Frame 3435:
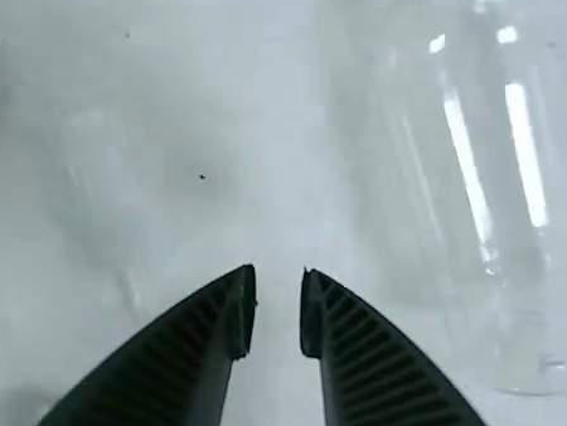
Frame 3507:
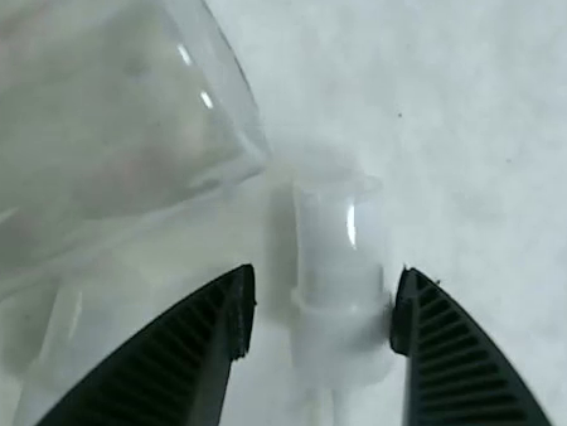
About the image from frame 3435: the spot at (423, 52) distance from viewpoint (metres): 0.14
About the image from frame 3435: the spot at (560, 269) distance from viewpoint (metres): 0.16
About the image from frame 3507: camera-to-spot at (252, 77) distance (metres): 0.12
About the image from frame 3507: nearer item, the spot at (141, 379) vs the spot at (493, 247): spot at (141, 379)
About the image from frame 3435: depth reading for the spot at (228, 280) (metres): 0.13
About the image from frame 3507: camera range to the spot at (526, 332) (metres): 0.13
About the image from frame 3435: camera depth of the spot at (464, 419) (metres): 0.09
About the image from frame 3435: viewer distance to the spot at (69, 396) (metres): 0.09
